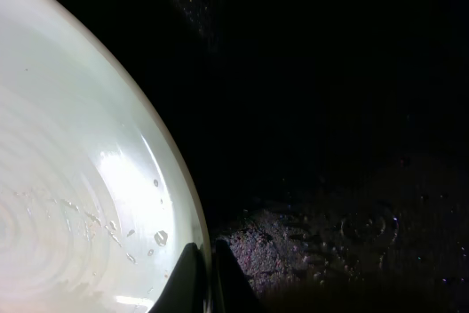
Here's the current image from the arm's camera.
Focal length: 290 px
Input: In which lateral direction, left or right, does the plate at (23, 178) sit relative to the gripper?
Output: left
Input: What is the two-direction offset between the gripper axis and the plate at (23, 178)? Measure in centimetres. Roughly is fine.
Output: 7cm left, then 2cm up
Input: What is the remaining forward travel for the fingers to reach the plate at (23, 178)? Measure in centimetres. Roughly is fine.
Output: approx. 2cm
